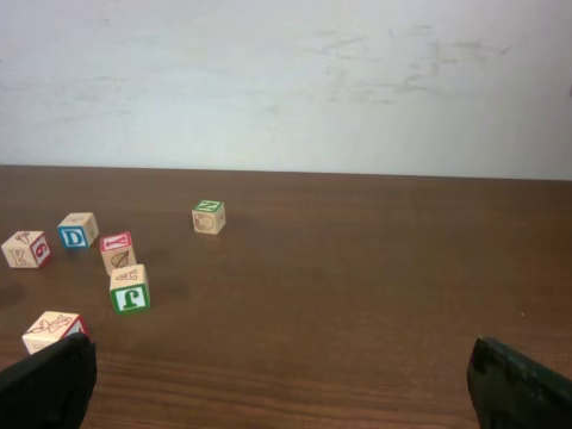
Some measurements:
Question: Camera-to-pale block near (207, 213) range? Measure in mm.
Answer: 458

Question: left or right of the gripper, the pale block near (207, 213)?
Answer: left

